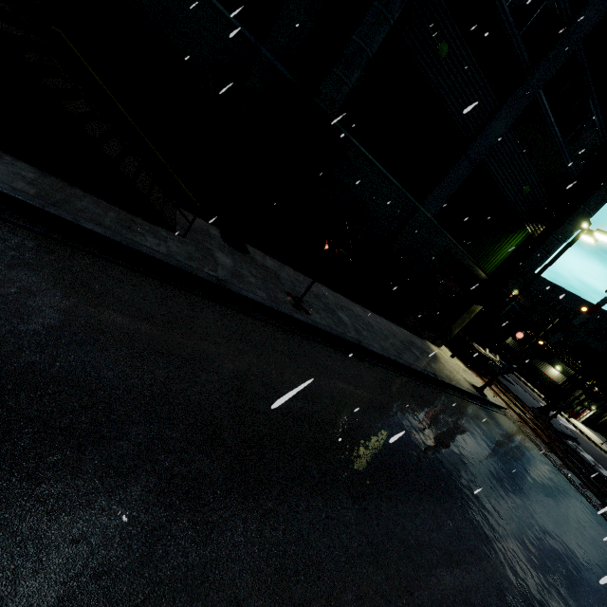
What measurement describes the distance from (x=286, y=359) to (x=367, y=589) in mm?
3953

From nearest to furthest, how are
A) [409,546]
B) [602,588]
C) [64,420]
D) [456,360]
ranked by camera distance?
[64,420]
[409,546]
[602,588]
[456,360]

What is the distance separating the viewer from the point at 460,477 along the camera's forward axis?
7.38 m

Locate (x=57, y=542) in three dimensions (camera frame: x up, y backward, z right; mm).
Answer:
(-1833, -2332, -1891)

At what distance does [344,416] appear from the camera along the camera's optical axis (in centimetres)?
632

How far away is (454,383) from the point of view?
13773mm

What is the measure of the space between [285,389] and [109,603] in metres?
3.77

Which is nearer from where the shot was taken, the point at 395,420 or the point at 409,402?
the point at 395,420

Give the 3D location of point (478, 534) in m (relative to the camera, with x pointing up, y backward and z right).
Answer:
(-4.51, -5.92, 3.41)

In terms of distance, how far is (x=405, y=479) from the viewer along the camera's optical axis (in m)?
5.88

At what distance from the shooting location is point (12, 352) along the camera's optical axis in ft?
10.6

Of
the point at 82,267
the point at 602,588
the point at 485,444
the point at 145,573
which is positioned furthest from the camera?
the point at 485,444

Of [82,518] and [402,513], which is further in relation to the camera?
[402,513]

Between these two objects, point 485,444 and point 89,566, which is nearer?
point 89,566

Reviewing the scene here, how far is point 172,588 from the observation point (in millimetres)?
2527

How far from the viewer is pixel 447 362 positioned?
1686cm

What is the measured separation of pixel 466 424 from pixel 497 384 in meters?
13.5

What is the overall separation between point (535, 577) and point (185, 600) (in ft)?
23.4

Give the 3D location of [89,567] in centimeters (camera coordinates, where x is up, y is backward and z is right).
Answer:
(-203, -233, -164)

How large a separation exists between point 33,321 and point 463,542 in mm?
7568

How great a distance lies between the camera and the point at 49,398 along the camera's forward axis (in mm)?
3105

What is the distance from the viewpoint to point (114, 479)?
9.49 feet

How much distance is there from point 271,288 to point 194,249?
2.38m
